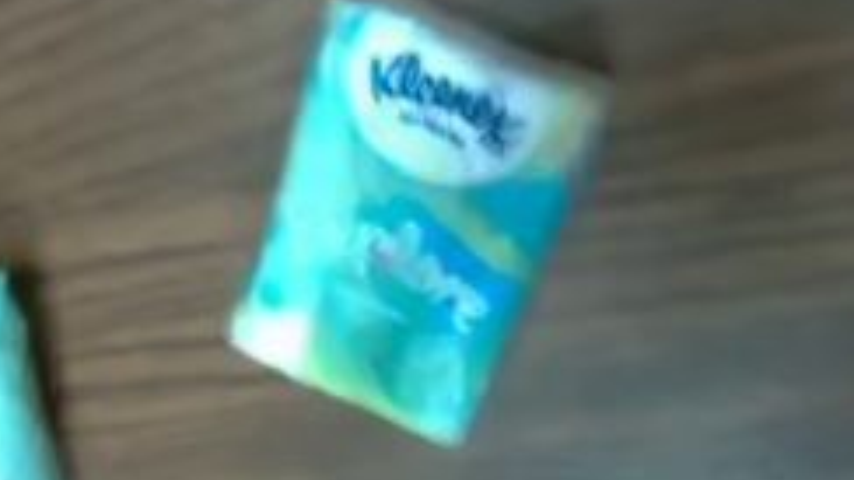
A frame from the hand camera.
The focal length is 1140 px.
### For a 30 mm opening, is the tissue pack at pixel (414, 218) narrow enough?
No.

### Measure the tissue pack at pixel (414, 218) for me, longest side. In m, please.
~0.07 m.

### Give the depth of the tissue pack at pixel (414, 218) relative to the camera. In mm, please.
~208 mm.

